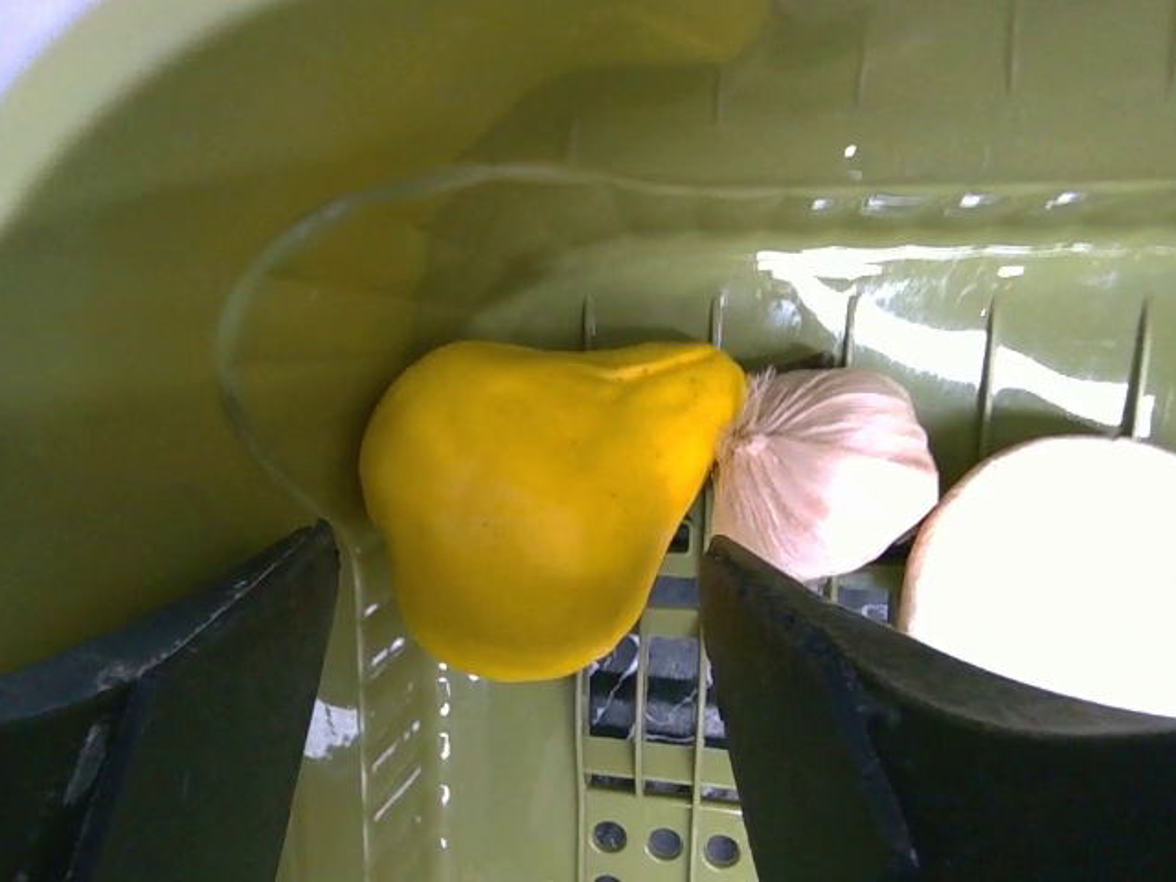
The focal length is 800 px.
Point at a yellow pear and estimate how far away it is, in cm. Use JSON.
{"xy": [535, 451], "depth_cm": 15.0}
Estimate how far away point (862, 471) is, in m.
0.15
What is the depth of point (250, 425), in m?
0.13
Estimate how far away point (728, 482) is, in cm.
16.9
